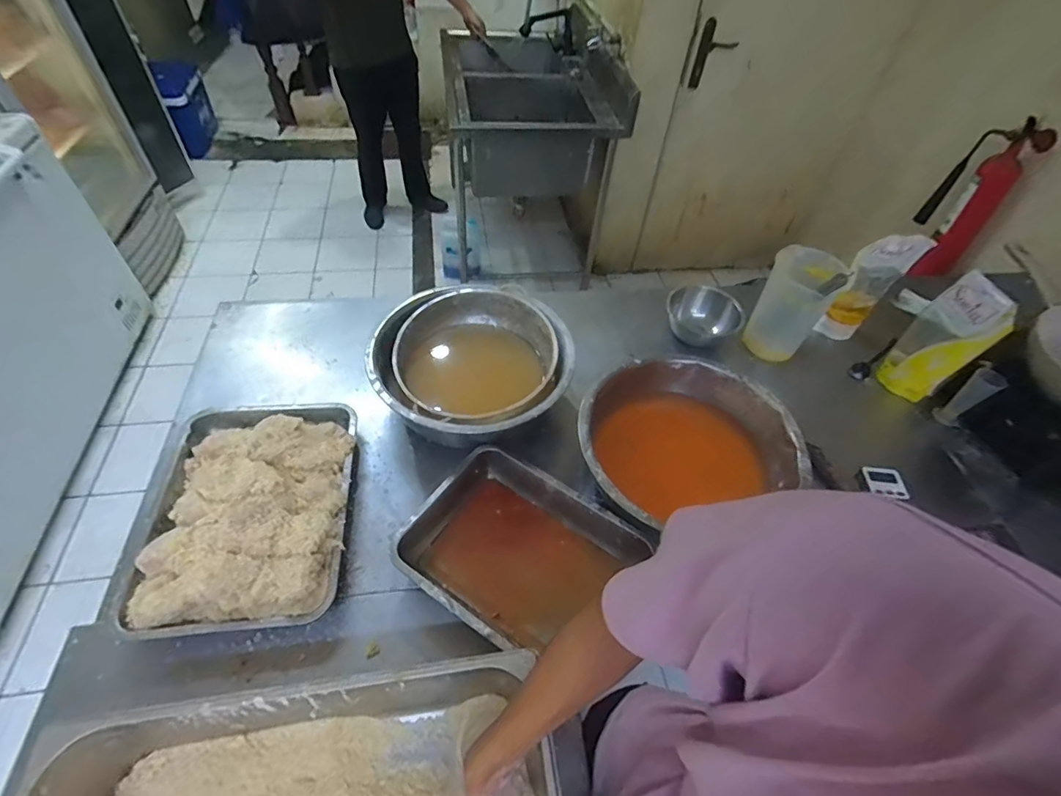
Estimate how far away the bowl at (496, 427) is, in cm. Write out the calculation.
Endpoints: (365, 363), (575, 363)
Physical size ≈ 41.5 cm
Apparent size = 575 − 365 = 210 px
Focal length ≈ 500 px
Depth = focal length × physical size / apparent size = 500 × 41.5 / 210 = 98.8 cm
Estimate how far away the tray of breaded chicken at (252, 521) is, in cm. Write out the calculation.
Endpoints: (133, 562), (341, 561)
Physical size ≈ 33.1 cm
Apparent size = √((341 − 133)² + (562 − 561)²) = 208 px
Depth = focal length × physical size / apparent size = 500 × 33.1 / 208 = 79.6 cm
